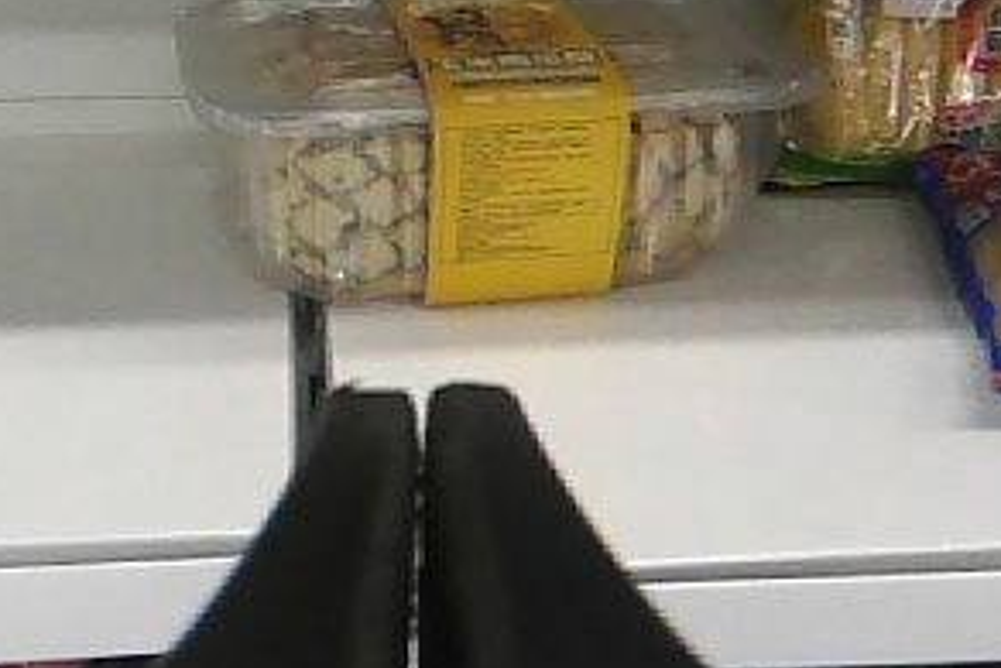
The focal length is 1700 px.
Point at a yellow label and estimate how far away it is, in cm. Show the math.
Position in the image: (529, 97)
Opposite edges: (432, 150), (630, 128)
Span in the image = √((630 - 432)² + (150 - 128)²) = 199 px
Actual span ≈ 7.2 cm
Distance from the camera = focal length × actual span / span in the image = 1700 × 7.2 / 199 = 61.5 cm
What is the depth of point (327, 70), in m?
0.64
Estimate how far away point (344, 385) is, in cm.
58.2
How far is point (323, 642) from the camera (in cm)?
8.3
